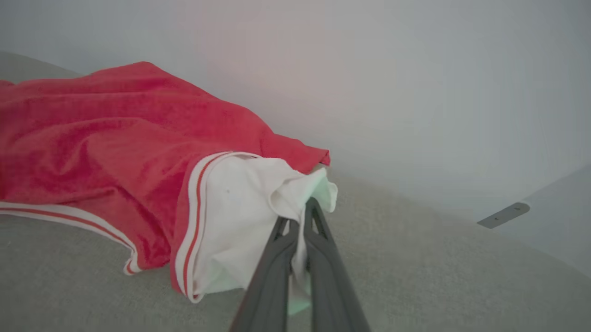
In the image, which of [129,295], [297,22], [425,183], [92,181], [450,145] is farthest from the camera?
[425,183]

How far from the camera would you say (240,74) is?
36.7 cm

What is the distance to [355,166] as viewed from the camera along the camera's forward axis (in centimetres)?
47.1

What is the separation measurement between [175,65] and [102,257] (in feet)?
1.027

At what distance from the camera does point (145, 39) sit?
357 mm

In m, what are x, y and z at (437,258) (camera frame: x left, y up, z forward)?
(-0.168, -0.109, 0.262)

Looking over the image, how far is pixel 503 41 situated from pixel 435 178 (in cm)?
26.1

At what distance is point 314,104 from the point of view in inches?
14.96

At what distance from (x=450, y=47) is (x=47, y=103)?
1.594 feet

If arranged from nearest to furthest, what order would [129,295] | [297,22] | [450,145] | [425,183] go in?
[129,295]
[297,22]
[450,145]
[425,183]

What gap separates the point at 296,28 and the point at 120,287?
0.331 meters

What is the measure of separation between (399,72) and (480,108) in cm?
12.9

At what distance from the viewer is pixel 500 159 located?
1.217 feet

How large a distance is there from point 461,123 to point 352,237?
0.825 feet

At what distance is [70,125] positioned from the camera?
0.825 feet

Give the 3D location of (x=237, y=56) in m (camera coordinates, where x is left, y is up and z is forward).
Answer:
(0.085, 0.164, 0.344)

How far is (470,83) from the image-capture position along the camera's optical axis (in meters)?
0.291

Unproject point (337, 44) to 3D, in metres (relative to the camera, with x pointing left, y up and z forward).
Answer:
(-0.058, 0.157, 0.296)

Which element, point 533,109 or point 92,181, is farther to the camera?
point 533,109

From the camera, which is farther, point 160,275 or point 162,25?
point 162,25

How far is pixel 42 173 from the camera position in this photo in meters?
0.223

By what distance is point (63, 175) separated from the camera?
0.741 feet

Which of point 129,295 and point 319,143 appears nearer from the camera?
point 129,295
